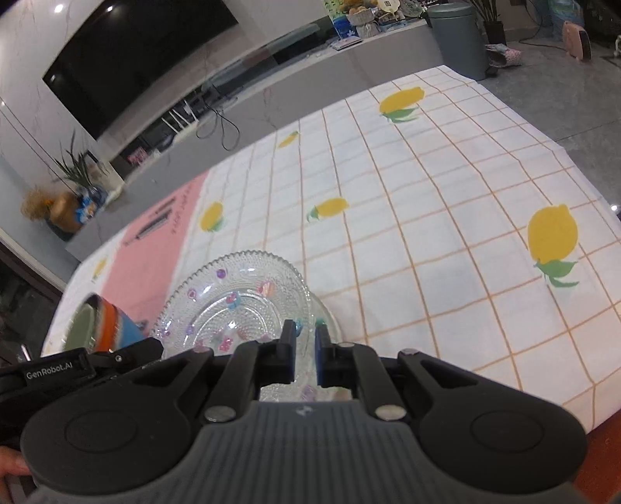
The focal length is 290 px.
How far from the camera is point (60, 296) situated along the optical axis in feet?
6.586

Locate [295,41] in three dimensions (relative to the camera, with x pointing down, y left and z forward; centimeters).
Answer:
(-125.8, 6.0, 132.3)

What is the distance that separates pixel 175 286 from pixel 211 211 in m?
0.144

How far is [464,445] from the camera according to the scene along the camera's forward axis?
4.2 cm

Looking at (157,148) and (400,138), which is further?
(157,148)

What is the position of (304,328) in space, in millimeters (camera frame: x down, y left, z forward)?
(38, 1, 160)

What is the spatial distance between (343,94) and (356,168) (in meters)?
1.250

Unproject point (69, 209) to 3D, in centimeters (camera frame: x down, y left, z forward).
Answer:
(-41.9, 191.7, 176.3)

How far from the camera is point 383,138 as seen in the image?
355 millimetres

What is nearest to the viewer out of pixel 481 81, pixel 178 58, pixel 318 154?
pixel 318 154

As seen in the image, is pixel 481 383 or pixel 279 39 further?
pixel 279 39

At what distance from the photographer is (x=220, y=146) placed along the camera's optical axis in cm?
149.2

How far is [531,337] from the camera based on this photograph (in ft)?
0.486

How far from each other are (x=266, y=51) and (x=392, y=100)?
1.383 metres

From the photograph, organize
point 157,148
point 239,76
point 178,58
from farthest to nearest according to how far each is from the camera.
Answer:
point 157,148
point 239,76
point 178,58

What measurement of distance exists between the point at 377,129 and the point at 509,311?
0.308 meters

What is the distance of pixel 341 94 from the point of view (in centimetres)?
133.2

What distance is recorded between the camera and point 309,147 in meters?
0.431

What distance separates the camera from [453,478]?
0.034 m

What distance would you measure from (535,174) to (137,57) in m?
1.842

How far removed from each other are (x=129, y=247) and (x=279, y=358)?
0.633 meters

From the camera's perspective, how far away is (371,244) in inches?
10.44

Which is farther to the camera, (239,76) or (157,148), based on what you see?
(157,148)
